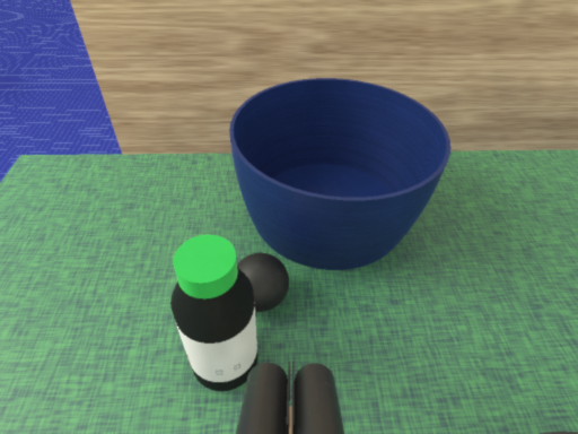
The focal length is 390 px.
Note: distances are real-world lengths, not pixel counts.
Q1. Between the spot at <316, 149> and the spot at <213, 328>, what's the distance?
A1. 25.9 cm

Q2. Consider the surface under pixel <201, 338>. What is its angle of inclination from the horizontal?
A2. 89°

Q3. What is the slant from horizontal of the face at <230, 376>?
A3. 90°

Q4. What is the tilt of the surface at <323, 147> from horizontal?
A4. 76°

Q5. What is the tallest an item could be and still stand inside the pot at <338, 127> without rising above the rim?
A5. 8.9 cm

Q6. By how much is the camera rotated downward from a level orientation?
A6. 45°

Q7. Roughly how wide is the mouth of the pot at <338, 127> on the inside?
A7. 16.6 cm

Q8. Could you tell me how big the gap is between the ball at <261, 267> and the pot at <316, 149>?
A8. 1.6 cm

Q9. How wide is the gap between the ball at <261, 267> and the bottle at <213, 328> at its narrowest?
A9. 0.9 cm

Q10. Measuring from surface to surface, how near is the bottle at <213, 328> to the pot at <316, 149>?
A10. 6.1 cm

